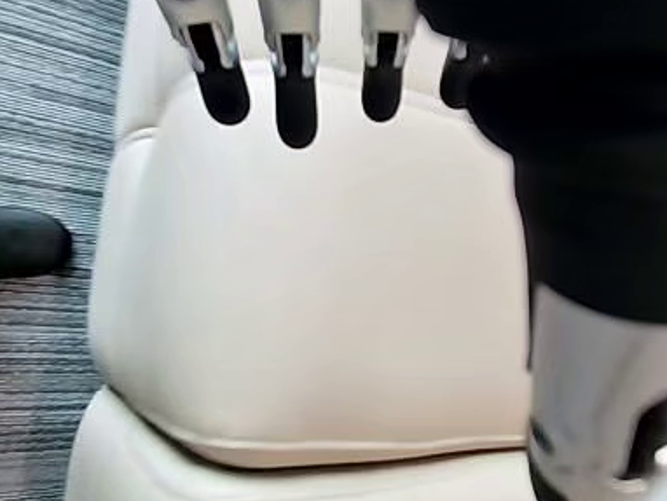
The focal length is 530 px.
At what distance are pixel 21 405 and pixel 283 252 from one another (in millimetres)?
434

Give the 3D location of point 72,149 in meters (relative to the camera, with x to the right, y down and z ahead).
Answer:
(-0.277, -0.108, 0.572)

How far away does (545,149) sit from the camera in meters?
0.06

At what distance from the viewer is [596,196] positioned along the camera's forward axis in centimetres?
6.0

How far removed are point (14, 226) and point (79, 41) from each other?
0.21m

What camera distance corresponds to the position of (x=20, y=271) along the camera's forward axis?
533 millimetres

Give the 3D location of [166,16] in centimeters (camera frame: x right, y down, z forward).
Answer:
(-4.0, -5.6, 12.6)

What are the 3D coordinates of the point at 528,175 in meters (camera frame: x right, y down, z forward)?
(0.024, -0.009, 0.065)

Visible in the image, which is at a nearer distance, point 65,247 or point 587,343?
point 587,343

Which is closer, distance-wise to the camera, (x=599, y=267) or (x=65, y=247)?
(x=599, y=267)

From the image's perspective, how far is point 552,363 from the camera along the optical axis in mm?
78

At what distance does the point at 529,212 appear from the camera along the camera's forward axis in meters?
0.07

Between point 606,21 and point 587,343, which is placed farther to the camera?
point 587,343

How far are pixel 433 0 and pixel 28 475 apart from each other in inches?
24.43

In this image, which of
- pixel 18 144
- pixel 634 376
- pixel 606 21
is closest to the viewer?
pixel 606 21

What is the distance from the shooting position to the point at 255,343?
9.71 inches

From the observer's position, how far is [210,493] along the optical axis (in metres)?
0.25

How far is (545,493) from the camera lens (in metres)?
0.09

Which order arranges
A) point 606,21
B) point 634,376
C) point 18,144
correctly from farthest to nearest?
point 18,144, point 634,376, point 606,21

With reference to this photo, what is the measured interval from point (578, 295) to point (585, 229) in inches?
0.40

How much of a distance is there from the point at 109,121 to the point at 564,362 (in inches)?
23.94

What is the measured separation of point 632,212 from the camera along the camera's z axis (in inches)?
2.30
